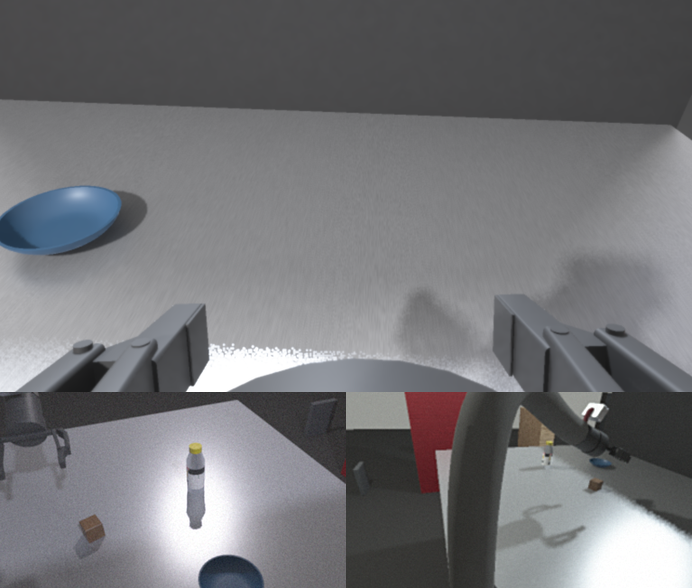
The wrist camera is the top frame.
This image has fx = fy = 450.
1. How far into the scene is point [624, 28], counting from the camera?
About 25.6 in.
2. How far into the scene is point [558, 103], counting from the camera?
About 28.2 in.
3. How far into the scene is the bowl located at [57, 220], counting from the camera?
About 18.6 in.
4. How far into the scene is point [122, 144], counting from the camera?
About 24.8 in.
